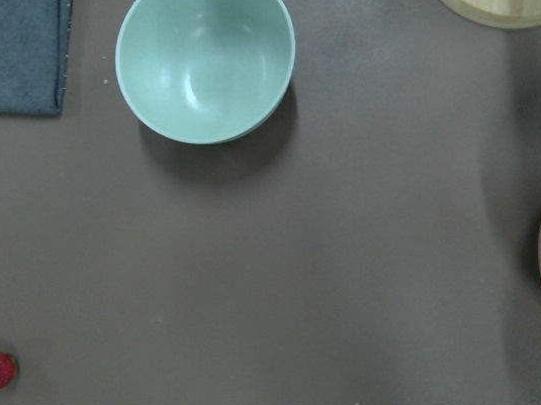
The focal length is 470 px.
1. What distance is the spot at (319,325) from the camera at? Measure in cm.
around 36.4 centimetres
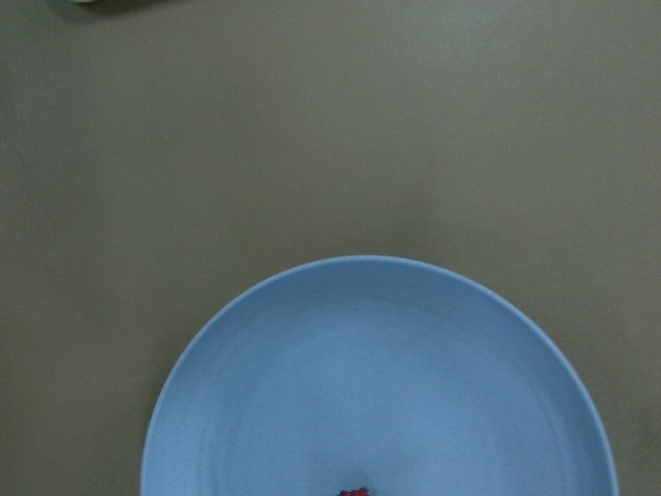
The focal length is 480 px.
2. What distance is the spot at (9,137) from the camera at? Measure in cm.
around 27.2 centimetres
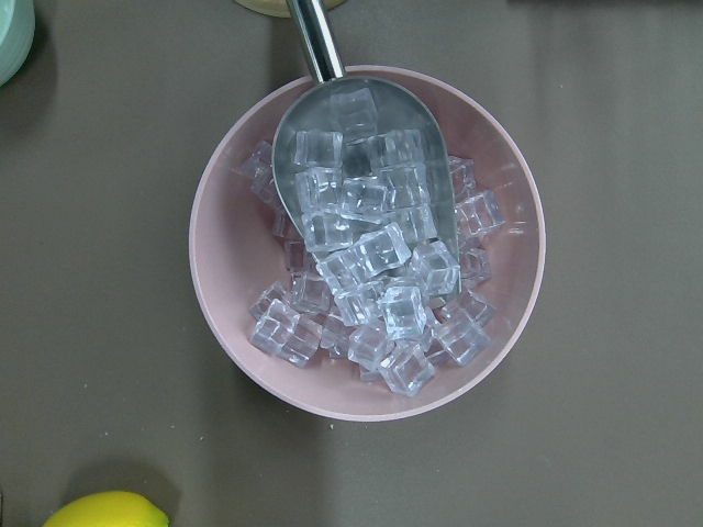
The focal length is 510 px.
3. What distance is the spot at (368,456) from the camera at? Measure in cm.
around 37.3 centimetres
